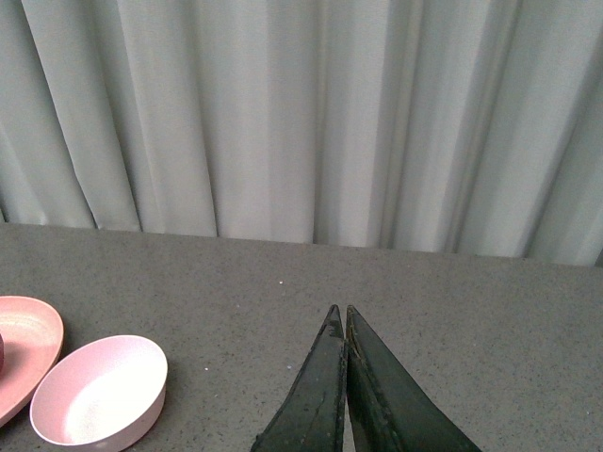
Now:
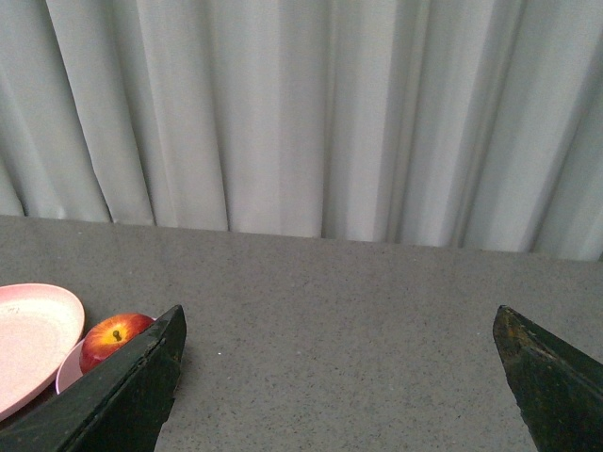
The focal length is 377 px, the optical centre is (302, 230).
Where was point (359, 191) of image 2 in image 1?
[351, 196]
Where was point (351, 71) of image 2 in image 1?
[343, 72]
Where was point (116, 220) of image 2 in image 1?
[100, 226]
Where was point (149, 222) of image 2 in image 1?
[135, 228]
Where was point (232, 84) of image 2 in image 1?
[219, 85]
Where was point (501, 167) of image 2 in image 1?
[497, 170]
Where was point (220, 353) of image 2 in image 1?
[206, 369]
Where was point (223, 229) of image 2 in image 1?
[212, 234]
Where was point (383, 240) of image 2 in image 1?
[377, 246]
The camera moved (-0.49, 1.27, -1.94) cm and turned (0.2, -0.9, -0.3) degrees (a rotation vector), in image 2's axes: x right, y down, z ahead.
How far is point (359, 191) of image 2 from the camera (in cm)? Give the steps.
In image 1: (351, 196)
Lens distortion: small
Without the rotation = (351, 196) rotated by (-0.2, 0.9, 0.3) degrees = (357, 198)
Parallax in y = 198 - 191 = 7 px, too small to triangulate
Depth ~ 65.0 cm
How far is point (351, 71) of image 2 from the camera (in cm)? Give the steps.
In image 1: (343, 72)
Lens distortion: small
Without the rotation = (343, 72) rotated by (-0.2, 0.9, 0.3) degrees = (350, 73)
Parallax in y = 73 - 71 = 2 px, too small to triangulate
Depth ~ 55.7 cm
